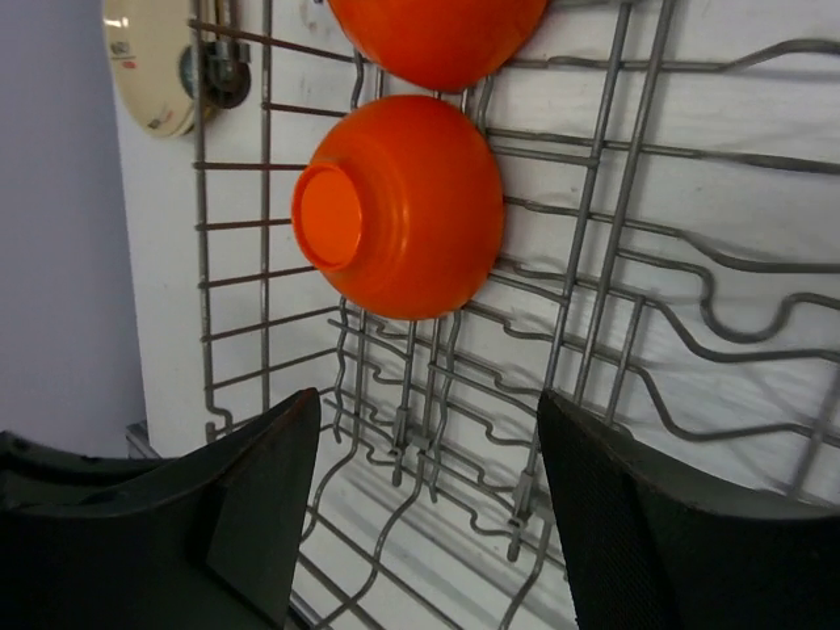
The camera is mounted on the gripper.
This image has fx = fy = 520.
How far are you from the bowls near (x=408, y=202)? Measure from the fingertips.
4 inches
